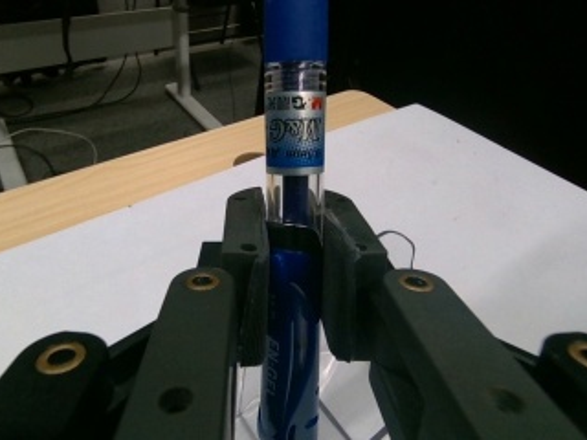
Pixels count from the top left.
Query: What's the distance to point (272, 41) from the camera position, in cm? Number only.
Result: 9.4
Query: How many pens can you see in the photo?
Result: Just one.
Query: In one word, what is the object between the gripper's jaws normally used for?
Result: Writing
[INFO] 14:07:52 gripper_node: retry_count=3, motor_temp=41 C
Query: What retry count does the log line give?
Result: The log line gives a retry count of 3.
Query: is the pen @ (292, 275) nearer to camera compared to point (147, 30)
Result: Yes
Query: Which has more distance from the camera: point (298, 382) or point (4, 316)?
Result: point (4, 316)
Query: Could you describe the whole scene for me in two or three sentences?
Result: A dark gripper is holding a blue and clear pen upright in the middle of the view. Behind it is a light wooden tabletop largely covered by a plain pale sheet. In the dim background there are cables on the floor and the pale legs of other furniture.
Query: Who's closer to the camera, the desk @ (55, 209) or point (4, 178)?
Result: desk @ (55, 209)
